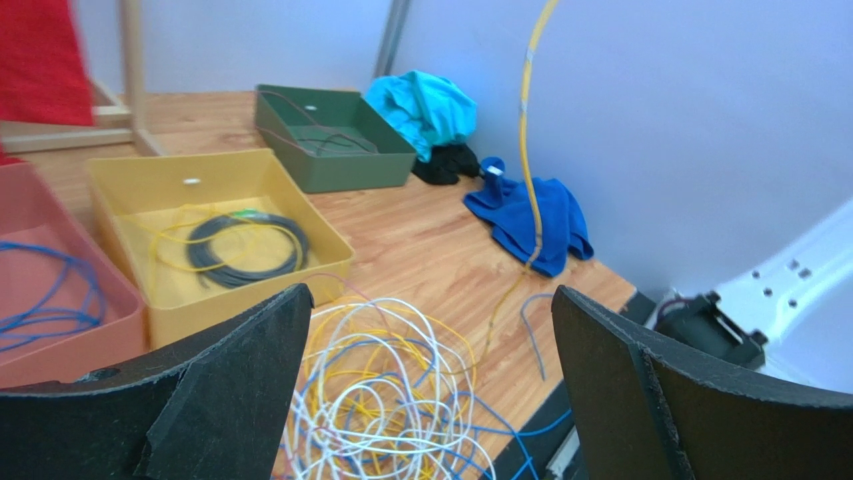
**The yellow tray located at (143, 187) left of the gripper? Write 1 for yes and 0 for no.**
1

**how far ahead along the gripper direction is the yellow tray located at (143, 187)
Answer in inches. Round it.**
about 10 in

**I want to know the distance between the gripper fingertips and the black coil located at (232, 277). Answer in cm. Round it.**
about 33 cm

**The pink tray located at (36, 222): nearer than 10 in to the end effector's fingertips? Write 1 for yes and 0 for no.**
0

